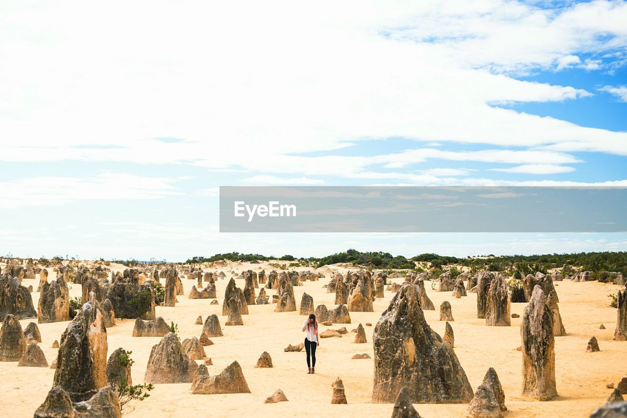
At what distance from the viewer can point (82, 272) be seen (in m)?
44.7

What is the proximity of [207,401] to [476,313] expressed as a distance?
18823 millimetres

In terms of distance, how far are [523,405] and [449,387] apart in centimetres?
126

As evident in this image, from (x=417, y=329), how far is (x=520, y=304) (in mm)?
21512

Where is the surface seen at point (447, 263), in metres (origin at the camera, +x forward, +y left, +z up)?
(71.00, -15.51, -6.27)

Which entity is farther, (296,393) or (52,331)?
(52,331)

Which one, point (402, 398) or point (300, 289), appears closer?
point (402, 398)

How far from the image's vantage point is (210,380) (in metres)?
11.5

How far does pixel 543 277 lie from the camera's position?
2388 centimetres

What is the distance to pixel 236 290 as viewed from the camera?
2553cm

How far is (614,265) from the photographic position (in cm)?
5050

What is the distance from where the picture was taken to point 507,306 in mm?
22938

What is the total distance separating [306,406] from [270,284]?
115 ft

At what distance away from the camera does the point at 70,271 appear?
53.3m

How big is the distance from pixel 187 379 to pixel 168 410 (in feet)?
8.70

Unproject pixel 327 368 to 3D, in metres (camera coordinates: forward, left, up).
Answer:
(15.03, -0.34, -3.90)

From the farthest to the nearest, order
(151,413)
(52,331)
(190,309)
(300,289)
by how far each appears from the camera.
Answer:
(300,289)
(190,309)
(52,331)
(151,413)

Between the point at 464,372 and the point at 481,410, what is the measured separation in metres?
1.76

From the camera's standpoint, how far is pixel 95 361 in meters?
9.43

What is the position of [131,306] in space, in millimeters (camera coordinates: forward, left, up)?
(25516, 7546, -4022)

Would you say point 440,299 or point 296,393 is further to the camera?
point 440,299

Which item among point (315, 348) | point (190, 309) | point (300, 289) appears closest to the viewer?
point (315, 348)

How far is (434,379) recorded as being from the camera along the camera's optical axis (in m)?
10.7
